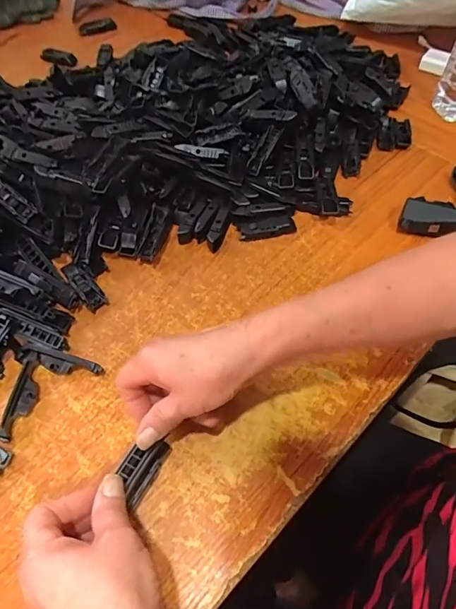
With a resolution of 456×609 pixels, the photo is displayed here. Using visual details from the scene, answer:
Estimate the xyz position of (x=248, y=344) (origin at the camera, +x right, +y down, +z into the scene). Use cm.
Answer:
(1.5, 2.8, 29.9)

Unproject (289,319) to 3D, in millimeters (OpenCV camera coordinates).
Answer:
(44, 11, 302)

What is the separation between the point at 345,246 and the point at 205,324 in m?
0.188

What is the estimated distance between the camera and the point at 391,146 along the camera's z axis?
57.0 centimetres

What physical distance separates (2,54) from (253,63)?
1.464ft

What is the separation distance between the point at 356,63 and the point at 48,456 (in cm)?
66.1

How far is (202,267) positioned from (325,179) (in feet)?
0.622

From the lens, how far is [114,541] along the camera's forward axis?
10.20 inches

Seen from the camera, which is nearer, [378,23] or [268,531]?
[268,531]

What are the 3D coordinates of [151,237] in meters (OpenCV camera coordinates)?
(-0.085, -0.075, 0.472)

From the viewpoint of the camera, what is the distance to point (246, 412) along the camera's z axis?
38.0 cm

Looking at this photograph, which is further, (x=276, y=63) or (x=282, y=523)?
(x=276, y=63)

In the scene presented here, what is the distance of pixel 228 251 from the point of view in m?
0.483

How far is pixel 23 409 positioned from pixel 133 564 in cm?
18.6

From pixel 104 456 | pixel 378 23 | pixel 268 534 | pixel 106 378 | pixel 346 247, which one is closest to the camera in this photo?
pixel 268 534

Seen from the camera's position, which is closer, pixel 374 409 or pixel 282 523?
pixel 282 523

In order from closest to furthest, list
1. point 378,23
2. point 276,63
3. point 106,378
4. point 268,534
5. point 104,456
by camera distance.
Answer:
point 268,534 < point 104,456 < point 106,378 < point 276,63 < point 378,23

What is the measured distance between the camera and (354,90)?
0.593 meters

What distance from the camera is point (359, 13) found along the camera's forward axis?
27.92 inches

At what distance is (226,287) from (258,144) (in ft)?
0.617

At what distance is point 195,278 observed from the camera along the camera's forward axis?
46.2 centimetres

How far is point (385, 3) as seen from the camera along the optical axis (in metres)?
0.663

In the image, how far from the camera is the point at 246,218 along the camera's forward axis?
19.27 inches
